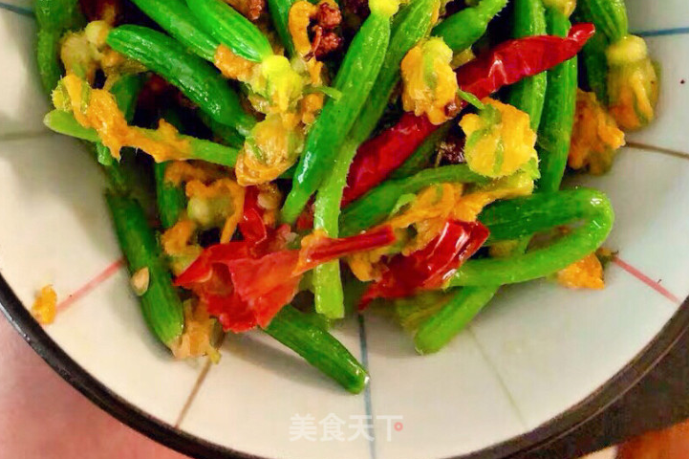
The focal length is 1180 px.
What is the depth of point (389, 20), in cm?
25.4
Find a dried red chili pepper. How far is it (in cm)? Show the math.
Location: (471, 82)
Opposite edges: (341, 201), (590, 23)
Size in the image = √((590 - 341)² + (201 - 23)²) = 306 px
Physical size ≈ 6.8 cm
Distance from the camera = focal length × physical size / size in the image = 1180 × 6.8 / 306 = 26.2 cm
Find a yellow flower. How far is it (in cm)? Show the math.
Location: (632, 83)
Opposite edges: (628, 35), (635, 129)
Size in the image = √((635 - 628)² + (129 - 35)²) = 94 px
Physical size ≈ 2.2 cm
Distance from the camera = focal length × physical size / size in the image = 1180 × 2.2 / 94 = 27.6 cm
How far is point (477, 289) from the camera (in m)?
0.26
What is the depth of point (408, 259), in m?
0.26
